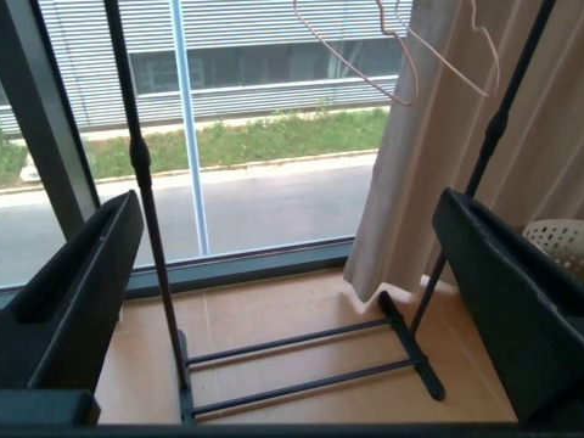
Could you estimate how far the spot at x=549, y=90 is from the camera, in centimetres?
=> 115.4 centimetres.
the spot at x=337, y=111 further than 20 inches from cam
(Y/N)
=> Y.
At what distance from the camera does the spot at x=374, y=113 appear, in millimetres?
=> 1330 millimetres.
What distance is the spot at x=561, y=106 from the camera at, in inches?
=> 47.6 inches.
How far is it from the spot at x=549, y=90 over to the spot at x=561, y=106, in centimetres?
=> 9.1 centimetres.
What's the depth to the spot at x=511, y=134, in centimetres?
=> 121.0 centimetres.
